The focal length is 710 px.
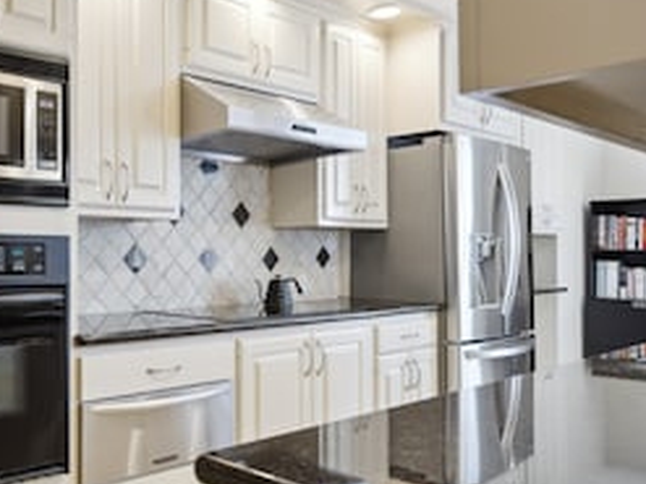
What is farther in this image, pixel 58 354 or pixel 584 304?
pixel 584 304

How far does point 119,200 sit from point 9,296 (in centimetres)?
73

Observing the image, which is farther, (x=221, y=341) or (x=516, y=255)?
(x=516, y=255)

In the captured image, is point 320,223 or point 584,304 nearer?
point 320,223

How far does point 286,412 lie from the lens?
2.77 m

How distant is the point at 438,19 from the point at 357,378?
182 cm

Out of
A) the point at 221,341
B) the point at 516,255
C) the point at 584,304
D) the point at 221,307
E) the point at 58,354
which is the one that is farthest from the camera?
the point at 584,304

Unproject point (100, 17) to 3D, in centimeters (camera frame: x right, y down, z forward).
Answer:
(-79, -80, 245)

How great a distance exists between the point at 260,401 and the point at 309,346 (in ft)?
1.14

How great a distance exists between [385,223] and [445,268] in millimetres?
365

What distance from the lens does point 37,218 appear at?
6.29ft

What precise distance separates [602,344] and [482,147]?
2.77 metres

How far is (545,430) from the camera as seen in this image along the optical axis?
0.95 metres

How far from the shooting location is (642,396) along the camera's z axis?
1.25 metres

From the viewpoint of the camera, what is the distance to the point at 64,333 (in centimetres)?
197

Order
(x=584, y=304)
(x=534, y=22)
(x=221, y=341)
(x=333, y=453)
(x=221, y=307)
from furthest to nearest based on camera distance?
(x=584, y=304) > (x=221, y=307) > (x=221, y=341) > (x=333, y=453) > (x=534, y=22)

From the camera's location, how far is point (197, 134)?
267 centimetres

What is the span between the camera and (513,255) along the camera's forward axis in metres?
4.15

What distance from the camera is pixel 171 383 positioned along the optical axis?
2.30 meters

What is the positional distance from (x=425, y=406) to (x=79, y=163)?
1706 mm

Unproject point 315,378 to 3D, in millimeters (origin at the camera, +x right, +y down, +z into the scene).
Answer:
(-55, 547, 2913)

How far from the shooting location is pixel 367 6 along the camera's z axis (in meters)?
3.57

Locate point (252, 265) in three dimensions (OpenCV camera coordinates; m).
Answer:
(-0.36, 0.12, 3.43)
